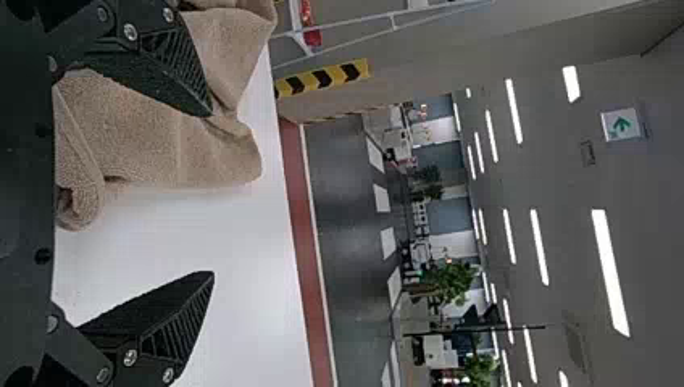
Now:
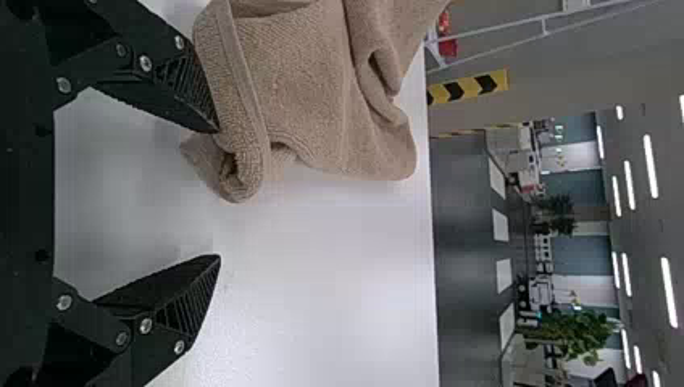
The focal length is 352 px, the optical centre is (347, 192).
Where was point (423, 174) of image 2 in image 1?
[276, 175]
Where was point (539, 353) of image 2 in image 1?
[423, 305]
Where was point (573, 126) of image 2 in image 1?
[434, 104]
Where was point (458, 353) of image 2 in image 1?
[353, 320]
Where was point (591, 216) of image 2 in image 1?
[454, 181]
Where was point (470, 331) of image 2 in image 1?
[362, 297]
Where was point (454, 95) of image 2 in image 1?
[323, 83]
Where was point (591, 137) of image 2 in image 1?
[449, 113]
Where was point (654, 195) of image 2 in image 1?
[495, 160]
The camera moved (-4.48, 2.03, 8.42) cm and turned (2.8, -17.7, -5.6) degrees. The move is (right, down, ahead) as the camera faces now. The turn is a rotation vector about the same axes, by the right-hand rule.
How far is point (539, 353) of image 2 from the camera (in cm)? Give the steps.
In image 1: (423, 305)
Lens distortion: small
With the camera's turn undone = (423, 305) rotated by (-2.8, 17.7, 5.6) degrees = (537, 353)
Shift in x = 537 − 539 = -2 px, too small to triangulate
Estimated depth ≈ 753.8 cm
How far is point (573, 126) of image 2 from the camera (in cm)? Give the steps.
In image 1: (434, 104)
Lens distortion: small
With the camera's turn undone = (434, 104) rotated by (-2.8, 17.7, 5.6) degrees = (570, 127)
Shift in x = 570 − 573 = -3 px, too small to triangulate
Estimated depth ≈ 1098.8 cm
